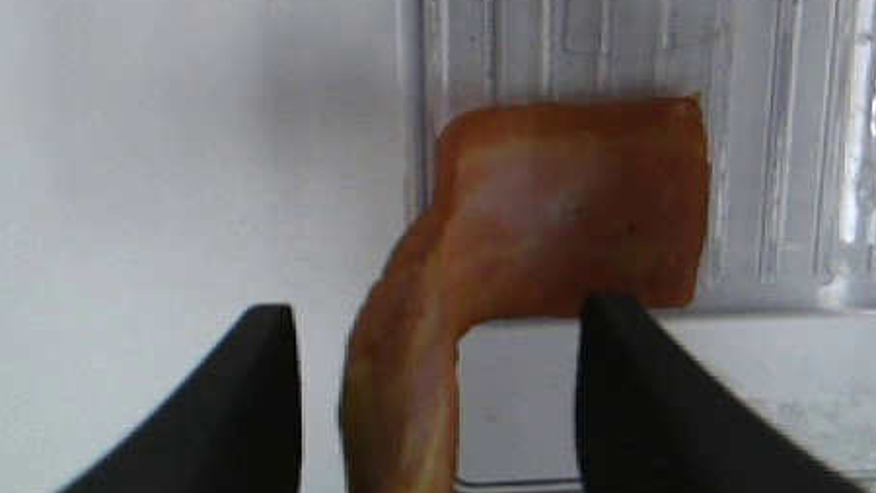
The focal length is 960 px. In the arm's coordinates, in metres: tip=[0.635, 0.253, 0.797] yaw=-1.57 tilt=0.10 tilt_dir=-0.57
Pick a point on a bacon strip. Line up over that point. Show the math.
Bacon strip: at (532, 236)
Where the gripper would land: (429, 367)
Gap right in the image ≈ 0.024 m
Gap up in the image ≈ -0.009 m (measured in the arm's xy plane; from this camera angle, the point appears above the landing spot)
Image right, in the arm's axes = (cos(yaw), sin(yaw)) = (cos(-1.57), sin(-1.57)) = (0.001, -1.000)
Image up, in the arm's axes = (-sin(yaw), cos(yaw)) = (1.000, 0.001)
Move = gap right × image right + gap up × image up = 0.024 × (0.001, -1.000) + (-0.009) × (1.000, 0.001) = (-0.009, -0.024) m
Target = tip + move = (0.635, 0.253) + (-0.009, -0.024) = (0.626, 0.229) m
Length of the move = √((-0.009)² + (-0.024)²) = 0.026 m
Lined up before moving (within 0.02 m)? 0.026 ≥ 0.02, so no
